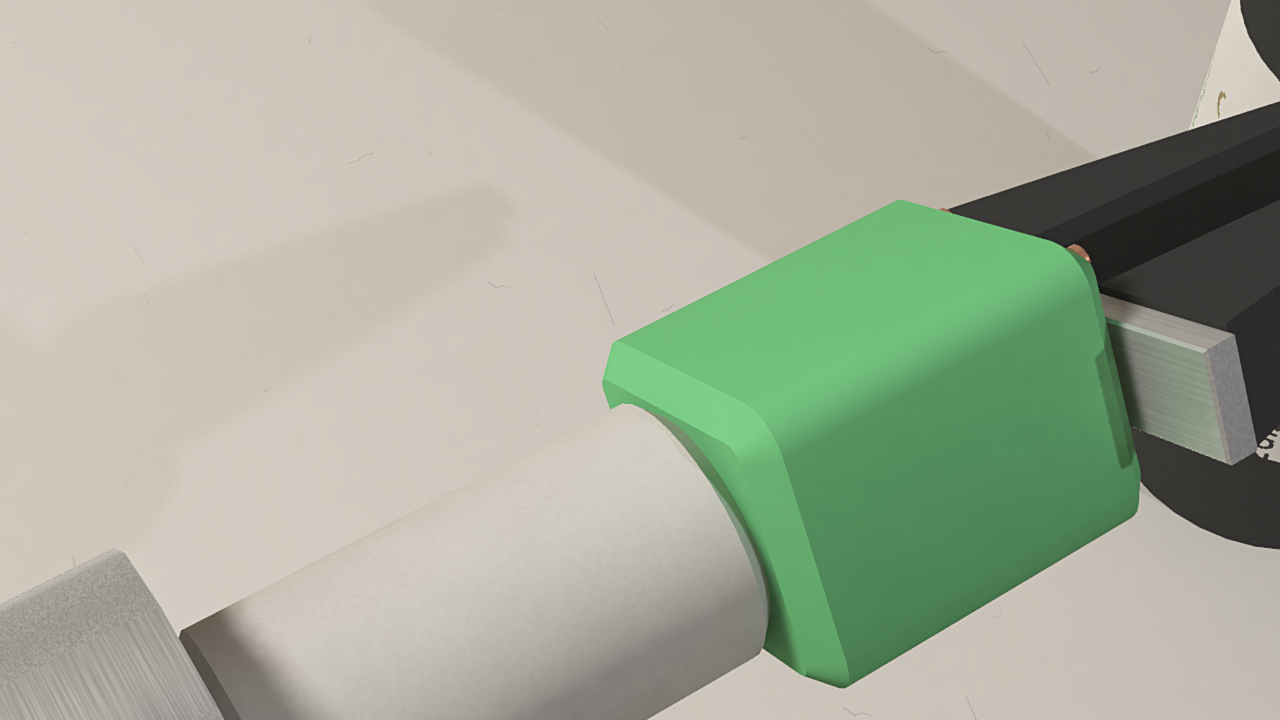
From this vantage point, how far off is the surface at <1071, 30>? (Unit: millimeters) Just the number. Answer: 657
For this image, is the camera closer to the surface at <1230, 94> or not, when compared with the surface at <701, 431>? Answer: no
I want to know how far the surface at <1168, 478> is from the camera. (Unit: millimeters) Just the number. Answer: 540
